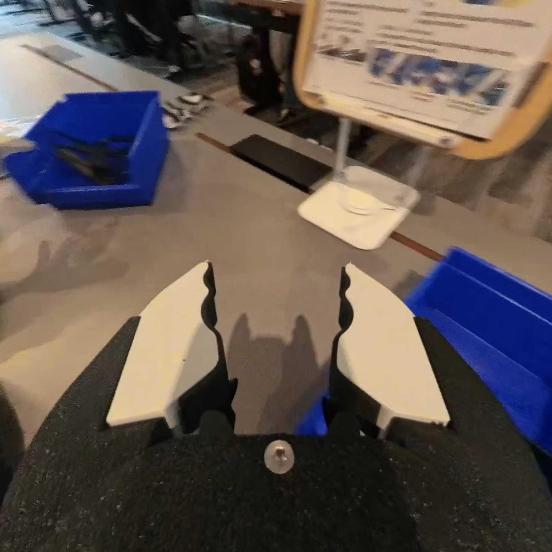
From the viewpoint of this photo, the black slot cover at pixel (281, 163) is 604 millimeters away.
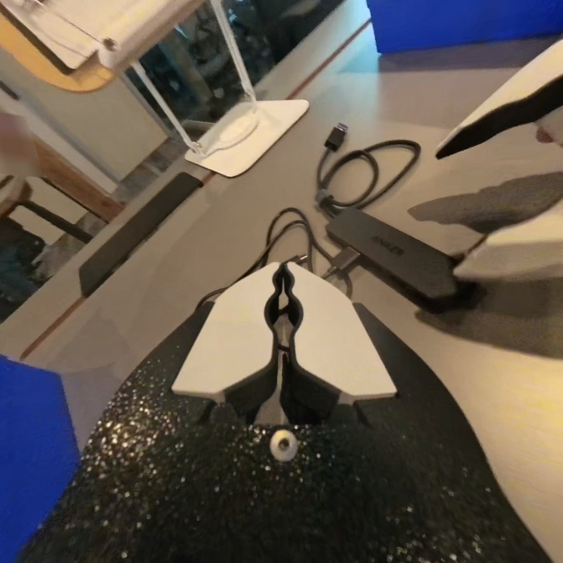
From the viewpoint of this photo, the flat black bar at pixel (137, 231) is 392 millimeters away.
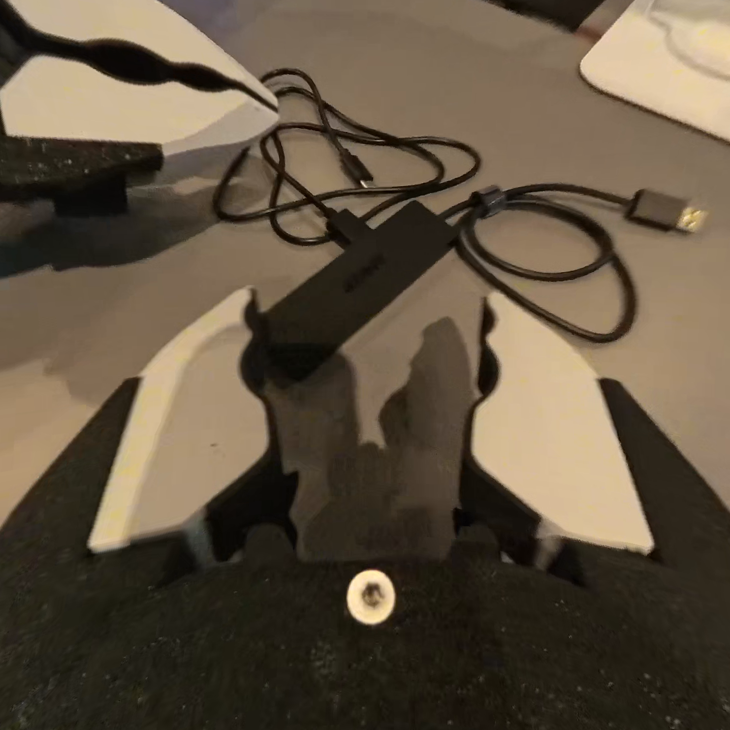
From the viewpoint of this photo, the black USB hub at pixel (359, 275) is 180 millimeters away.
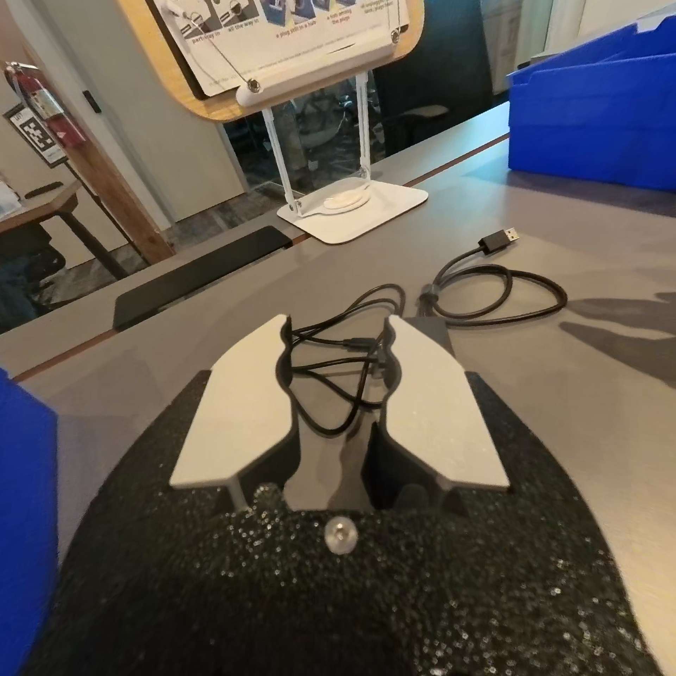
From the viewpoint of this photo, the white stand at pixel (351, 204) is 425 millimeters away.
